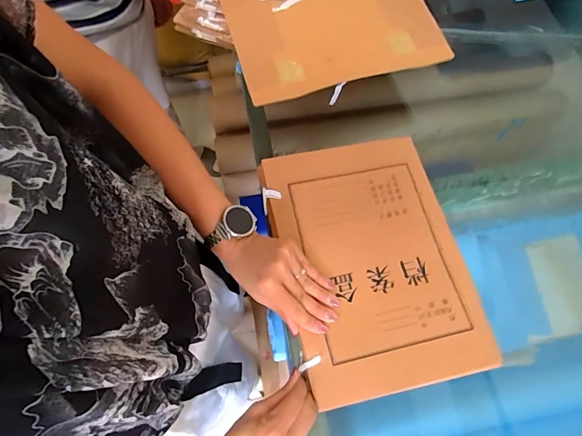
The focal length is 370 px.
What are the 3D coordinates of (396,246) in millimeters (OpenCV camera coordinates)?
(133, 36, 465)

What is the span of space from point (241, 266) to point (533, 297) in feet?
1.844

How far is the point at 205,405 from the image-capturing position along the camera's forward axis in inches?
19.68

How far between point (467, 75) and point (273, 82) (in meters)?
0.617

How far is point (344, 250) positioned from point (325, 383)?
155 mm

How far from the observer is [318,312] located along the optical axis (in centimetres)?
42.6

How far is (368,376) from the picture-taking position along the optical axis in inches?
15.90

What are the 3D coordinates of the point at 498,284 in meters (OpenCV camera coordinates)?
(0.384, 0.123, 0.682)

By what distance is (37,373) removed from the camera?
0.189m

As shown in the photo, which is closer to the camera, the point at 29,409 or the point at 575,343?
the point at 29,409

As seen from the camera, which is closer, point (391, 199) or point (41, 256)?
point (41, 256)

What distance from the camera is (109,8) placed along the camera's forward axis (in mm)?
689

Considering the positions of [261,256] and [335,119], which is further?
[335,119]

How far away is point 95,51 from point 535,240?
79.5cm

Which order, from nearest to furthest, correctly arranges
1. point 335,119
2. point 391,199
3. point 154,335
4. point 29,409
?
point 29,409 < point 154,335 < point 391,199 < point 335,119

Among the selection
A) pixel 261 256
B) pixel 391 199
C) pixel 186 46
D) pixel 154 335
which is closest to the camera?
pixel 154 335

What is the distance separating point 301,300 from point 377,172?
0.646 feet

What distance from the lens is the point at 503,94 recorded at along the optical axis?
2.954 feet

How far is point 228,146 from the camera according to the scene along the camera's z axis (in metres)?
0.874

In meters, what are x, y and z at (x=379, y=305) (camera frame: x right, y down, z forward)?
(0.105, 0.104, 0.440)

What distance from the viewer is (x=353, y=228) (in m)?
0.470

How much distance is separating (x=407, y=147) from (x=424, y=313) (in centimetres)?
22.0

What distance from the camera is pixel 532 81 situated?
2.826 ft
